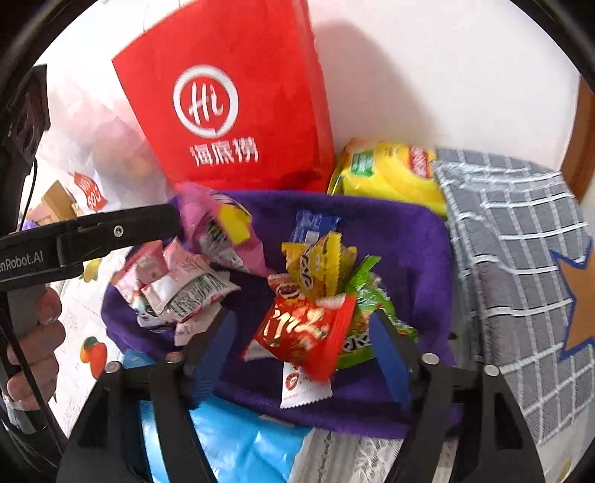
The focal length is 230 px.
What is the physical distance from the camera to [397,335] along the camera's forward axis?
0.282ft

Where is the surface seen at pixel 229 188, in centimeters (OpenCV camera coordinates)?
(-9.2, -8.1, 27.4)

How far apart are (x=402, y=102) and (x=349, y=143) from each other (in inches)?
4.00

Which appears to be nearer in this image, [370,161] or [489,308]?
[489,308]

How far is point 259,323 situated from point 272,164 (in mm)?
161

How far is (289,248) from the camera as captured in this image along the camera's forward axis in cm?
20.9

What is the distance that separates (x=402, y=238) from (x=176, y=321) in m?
0.223

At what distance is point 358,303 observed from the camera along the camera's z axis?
0.140 meters

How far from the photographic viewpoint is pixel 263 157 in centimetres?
22.6

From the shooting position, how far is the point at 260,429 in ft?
0.313

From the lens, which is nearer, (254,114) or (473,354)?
(473,354)

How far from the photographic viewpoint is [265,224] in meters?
0.265

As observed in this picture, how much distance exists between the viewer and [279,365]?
167 mm

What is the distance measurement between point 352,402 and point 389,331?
9.4cm

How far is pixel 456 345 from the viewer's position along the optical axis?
6.06 inches

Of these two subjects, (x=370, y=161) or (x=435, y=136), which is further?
(x=435, y=136)

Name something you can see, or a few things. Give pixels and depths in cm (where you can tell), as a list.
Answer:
- grey checked box (521, 260)
- yellow pack (394, 171): 23.6 cm
- white logo (231, 112): 18.8 cm
- light blue pack (238, 442): 8.9 cm
- blue packet (312, 223): 23.2 cm
- blurred red packet (301, 331)

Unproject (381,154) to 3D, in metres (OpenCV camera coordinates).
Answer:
(0.097, -0.120, 0.250)
